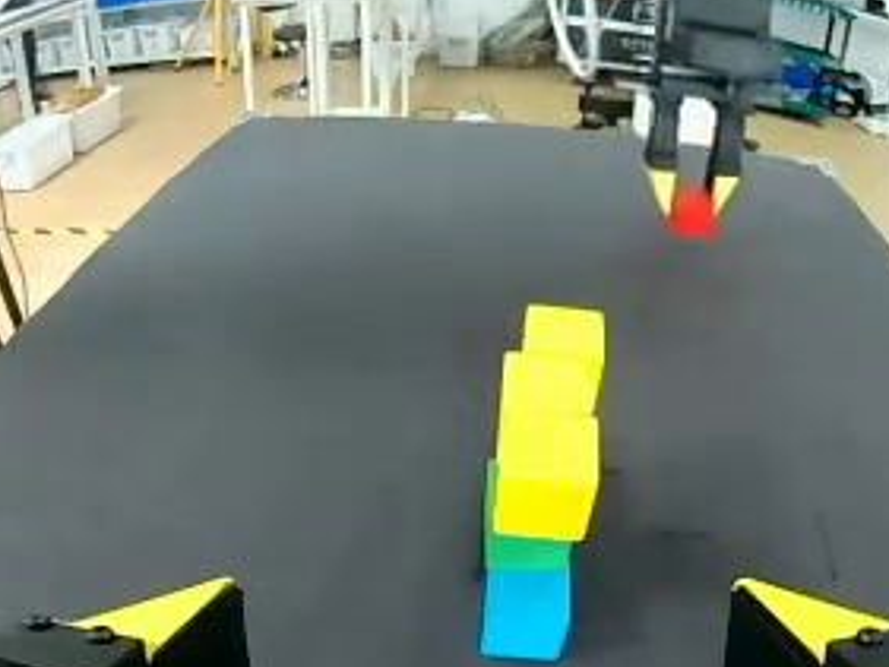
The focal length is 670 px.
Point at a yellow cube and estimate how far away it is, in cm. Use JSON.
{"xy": [548, 456], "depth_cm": 20.4}
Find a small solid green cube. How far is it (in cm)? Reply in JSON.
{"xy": [501, 551], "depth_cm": 23.2}
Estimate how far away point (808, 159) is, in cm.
301.3
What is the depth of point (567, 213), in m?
0.54
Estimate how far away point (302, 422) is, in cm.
33.2
